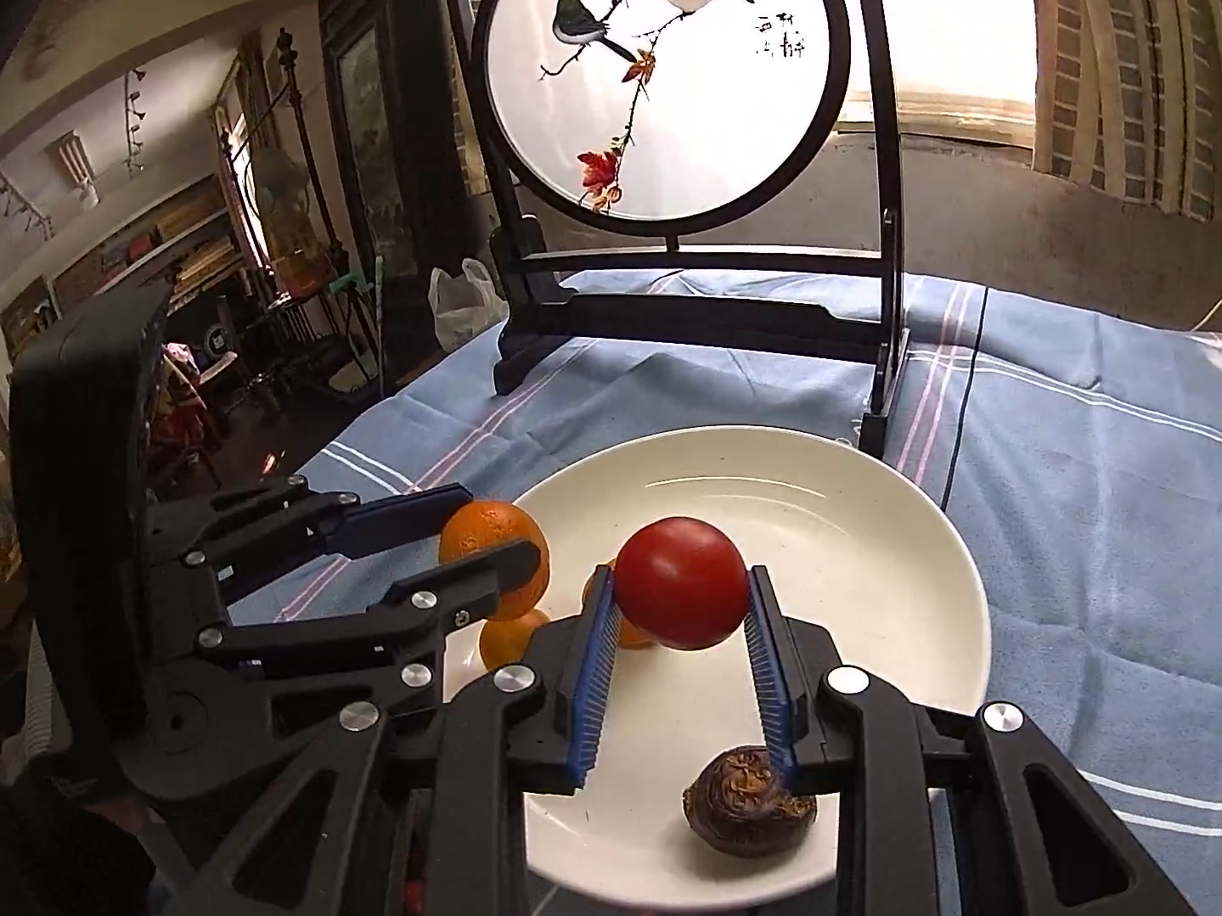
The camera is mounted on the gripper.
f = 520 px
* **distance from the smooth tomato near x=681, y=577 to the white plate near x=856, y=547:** 17 cm.
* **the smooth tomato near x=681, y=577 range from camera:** 11 cm.
